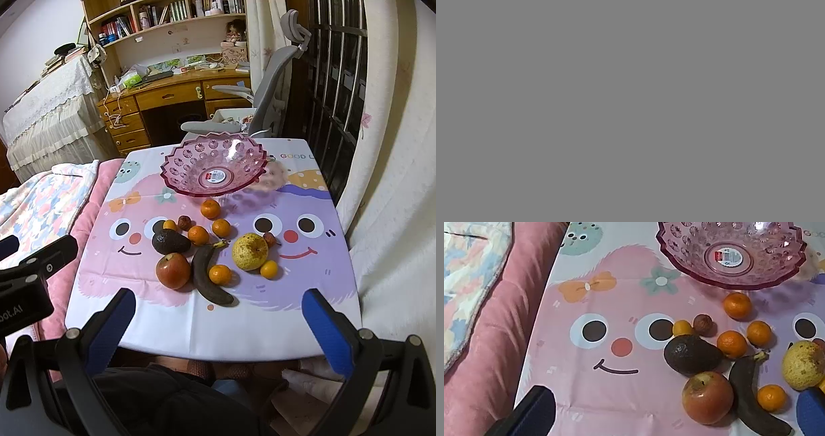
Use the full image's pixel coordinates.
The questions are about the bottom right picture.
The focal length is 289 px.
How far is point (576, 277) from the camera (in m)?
0.539
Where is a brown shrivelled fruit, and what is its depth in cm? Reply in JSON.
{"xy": [704, 325], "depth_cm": 43.9}
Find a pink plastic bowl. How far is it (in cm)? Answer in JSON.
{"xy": [733, 246], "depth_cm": 57.8}
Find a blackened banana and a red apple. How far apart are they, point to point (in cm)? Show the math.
Blackened banana: at (754, 400), depth: about 36.5 cm
Red apple: at (707, 397), depth: about 34.4 cm
Offset across the image: about 6.8 cm
Depth offset = 36.5 - 34.4 = 2.1 cm
Straight-line distance = sqrt(offset across the image^2 + depth offset^2) = sqrt(6.8^2 + 2.1^2) = 7.1 cm
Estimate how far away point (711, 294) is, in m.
0.506
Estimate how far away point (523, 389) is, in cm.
40.2
